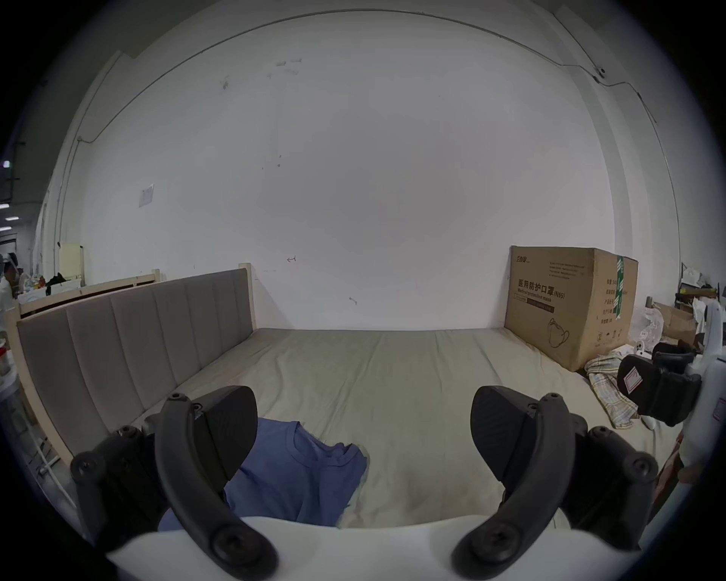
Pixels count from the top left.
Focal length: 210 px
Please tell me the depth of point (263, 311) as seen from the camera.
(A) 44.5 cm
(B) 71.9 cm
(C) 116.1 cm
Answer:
C
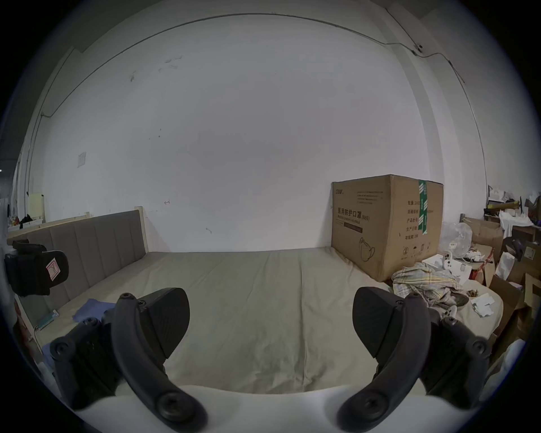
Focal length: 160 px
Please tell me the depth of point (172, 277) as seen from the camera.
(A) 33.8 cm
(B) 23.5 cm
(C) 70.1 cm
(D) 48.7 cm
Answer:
C
